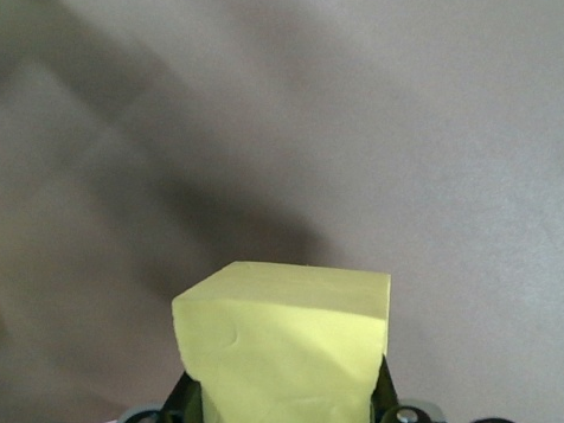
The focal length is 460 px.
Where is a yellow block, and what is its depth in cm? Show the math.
Location: (283, 344)
Endpoints: (191, 375), (377, 375)
Apparent size = 377 - 191 = 186 px
Physical size: about 5.5 cm
Depth = focal length * physical size / apparent size = 460 * 5.5 / 186 = 13.6 cm
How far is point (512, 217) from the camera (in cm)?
24.2
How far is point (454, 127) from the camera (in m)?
0.244
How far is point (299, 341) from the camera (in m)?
0.131
